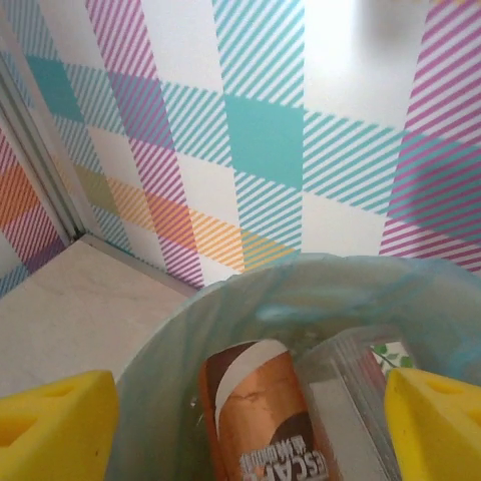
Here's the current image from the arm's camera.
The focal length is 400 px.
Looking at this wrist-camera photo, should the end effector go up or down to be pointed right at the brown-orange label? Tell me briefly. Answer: Move the hand down.
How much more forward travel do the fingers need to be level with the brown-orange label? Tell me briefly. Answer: 7.3 centimeters along the approach axis.
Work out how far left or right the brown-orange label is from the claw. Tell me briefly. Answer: For the brown-orange label: 0.6 centimeters right.
